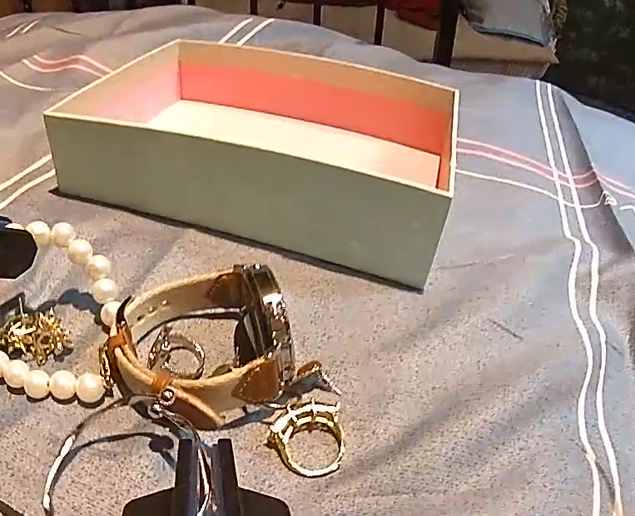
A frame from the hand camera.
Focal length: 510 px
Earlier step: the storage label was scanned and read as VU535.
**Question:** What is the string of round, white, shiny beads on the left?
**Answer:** A pearl bracelet or necklace

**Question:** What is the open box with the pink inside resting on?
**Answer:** The box is resting on a grey cloth with white and pink lines.

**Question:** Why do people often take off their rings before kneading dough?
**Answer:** They do it so dough doesn't get stuck in the rings and the rings stay clean.

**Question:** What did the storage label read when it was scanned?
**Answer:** The storage label read VU535.

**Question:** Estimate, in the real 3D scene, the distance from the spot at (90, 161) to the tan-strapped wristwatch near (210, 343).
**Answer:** 0.120m.

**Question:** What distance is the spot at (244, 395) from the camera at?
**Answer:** 0.150m.

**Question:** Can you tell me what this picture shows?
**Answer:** An open, empty box sits on a patterned grey cloth with several pieces of jewelry laid out in front of it.

